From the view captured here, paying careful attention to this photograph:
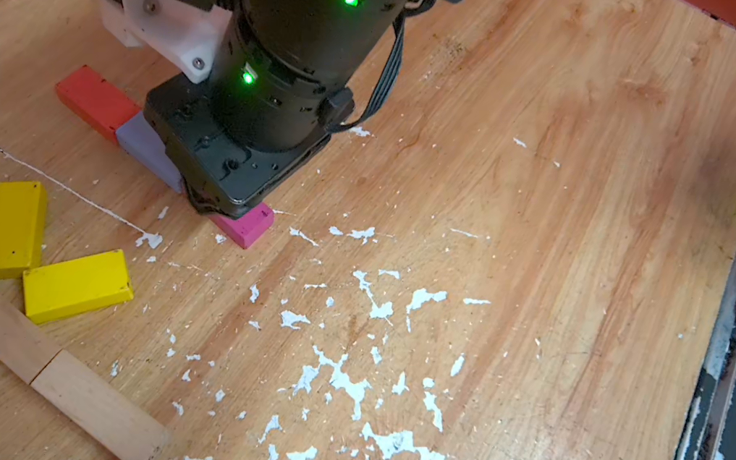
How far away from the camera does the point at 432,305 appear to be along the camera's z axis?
1.090 ft

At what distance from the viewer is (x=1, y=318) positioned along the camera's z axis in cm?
25.2

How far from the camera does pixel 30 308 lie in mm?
258

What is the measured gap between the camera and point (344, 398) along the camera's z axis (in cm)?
28.7

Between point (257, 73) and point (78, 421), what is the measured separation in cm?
19.2

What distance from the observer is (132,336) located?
27.6 centimetres

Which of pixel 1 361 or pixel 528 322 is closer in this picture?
pixel 1 361

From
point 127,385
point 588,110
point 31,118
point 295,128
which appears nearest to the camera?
point 295,128

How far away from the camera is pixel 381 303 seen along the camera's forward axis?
0.324 m

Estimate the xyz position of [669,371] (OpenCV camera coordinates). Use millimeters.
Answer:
(200, 91, 348)

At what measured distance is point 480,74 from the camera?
46.0 centimetres

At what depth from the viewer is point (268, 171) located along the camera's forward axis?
0.256m

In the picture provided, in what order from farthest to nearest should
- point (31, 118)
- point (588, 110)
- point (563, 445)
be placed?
point (588, 110)
point (31, 118)
point (563, 445)

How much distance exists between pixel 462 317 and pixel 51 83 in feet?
1.128

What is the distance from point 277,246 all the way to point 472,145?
18.3 centimetres

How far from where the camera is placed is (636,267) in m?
0.388

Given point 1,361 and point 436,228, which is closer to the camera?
point 1,361

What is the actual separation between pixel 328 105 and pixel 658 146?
35.1 centimetres

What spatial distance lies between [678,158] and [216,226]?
0.393 meters

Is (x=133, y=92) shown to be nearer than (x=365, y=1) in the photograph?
No

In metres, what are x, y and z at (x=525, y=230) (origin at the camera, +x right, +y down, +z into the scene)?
(0.114, 0.002, 0.382)

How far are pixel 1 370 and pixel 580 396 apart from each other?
35.3cm

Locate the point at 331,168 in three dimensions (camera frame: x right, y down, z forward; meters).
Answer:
(-0.030, -0.042, 0.372)
